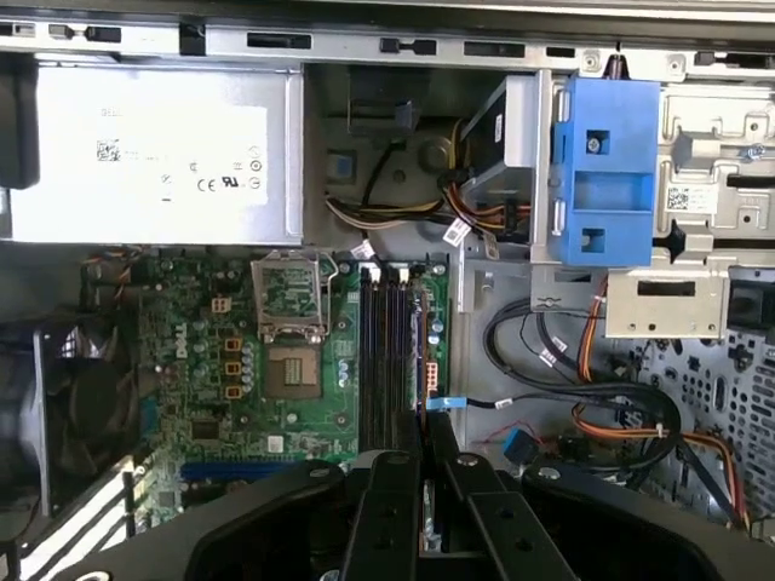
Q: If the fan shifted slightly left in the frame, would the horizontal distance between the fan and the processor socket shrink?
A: No
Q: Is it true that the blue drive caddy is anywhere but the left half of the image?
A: Yes
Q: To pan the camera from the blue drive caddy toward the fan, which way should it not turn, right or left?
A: Right
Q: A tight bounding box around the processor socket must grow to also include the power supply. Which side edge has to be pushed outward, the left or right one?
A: Left
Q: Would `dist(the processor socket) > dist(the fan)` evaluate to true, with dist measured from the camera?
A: Yes
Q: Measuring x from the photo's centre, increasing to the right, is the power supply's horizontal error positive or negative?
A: Negative
